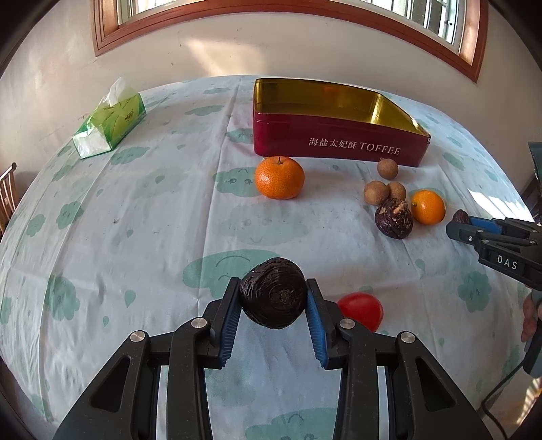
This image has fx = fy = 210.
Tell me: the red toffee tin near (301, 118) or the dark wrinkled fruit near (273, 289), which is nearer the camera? Going with the dark wrinkled fruit.
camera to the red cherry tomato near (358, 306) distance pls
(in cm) Around 10.5 centimetres.
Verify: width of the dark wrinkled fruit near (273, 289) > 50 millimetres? no
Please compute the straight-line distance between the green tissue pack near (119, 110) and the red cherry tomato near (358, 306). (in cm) That's roughly 41.5 centimetres.
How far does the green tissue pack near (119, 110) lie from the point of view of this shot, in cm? Close to 23.9 centimetres.
